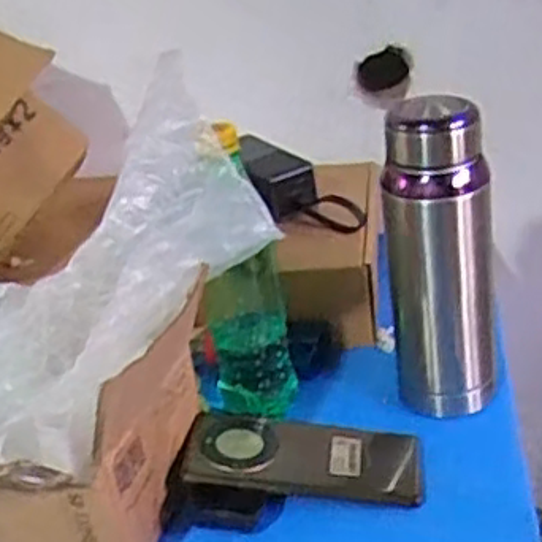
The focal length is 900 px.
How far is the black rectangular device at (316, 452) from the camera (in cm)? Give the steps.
Opposite edges: (184, 444), (422, 474)
Real span ≈ 17.0 cm
Apparent span = √((422 − 184)² + (474 − 444)²) = 240 px
Depth = focal length × real span / apparent span = 900 × 17.0 / 240 = 63.8 cm
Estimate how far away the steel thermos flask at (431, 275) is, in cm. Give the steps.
Opposite edges: (433, 95), (441, 418)
Real span ≈ 24.3 cm
Apparent span = √((441 − 433)² + (418 − 95)²) = 323 px
Depth = focal length × real span / apparent span = 900 × 24.3 / 323 = 67.7 cm
